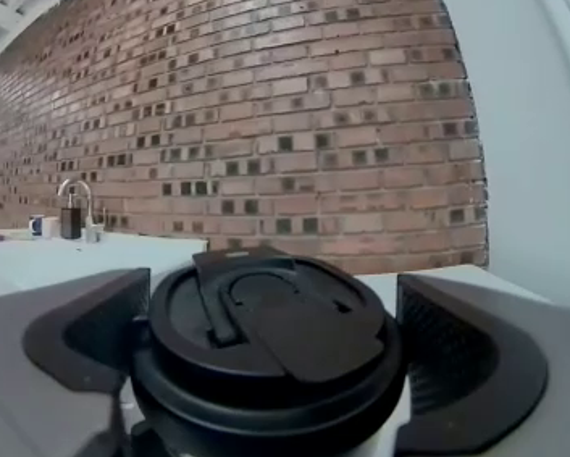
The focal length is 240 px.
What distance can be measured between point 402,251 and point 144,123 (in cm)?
96.6

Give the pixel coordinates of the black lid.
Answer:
[270, 338]

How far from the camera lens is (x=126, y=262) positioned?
602 millimetres

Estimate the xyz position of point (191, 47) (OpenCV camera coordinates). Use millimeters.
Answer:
(-346, -643, 688)

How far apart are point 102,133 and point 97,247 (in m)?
0.489

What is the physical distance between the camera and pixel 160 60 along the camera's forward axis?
0.721 m

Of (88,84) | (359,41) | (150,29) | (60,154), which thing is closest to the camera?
(359,41)

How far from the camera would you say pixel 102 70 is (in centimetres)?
79.2

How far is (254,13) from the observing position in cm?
62.3

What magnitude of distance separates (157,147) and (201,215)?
0.302 meters

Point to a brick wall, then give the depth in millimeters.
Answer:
(278, 105), 663 millimeters

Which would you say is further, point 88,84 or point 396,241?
point 88,84

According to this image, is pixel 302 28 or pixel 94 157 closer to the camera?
pixel 302 28

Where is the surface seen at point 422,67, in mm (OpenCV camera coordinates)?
(416, -439, 559)

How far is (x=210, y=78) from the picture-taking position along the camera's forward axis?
2.269 feet

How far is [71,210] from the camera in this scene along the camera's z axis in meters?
0.811

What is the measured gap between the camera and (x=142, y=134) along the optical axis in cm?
78.0

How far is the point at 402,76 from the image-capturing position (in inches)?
22.71

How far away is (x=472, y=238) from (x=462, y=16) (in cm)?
63.3
